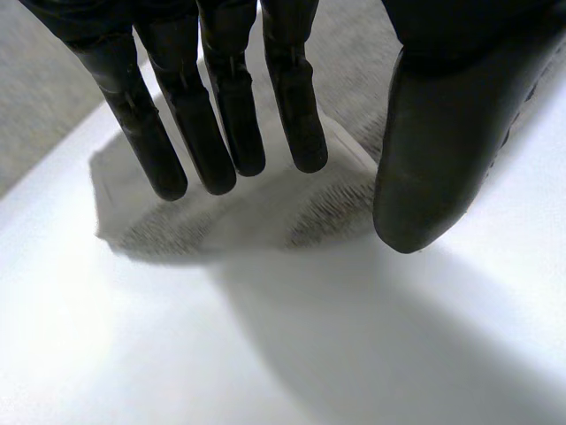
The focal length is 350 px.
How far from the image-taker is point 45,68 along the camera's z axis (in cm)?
55.5

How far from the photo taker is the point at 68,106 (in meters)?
0.59

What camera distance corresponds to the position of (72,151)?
560mm

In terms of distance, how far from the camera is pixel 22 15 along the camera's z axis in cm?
51.7

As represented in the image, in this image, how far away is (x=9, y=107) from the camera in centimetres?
54.8

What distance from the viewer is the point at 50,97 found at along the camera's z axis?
0.57m

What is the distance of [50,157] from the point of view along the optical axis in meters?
0.58

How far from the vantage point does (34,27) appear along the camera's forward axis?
0.53 metres

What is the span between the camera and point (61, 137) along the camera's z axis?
60.4 centimetres
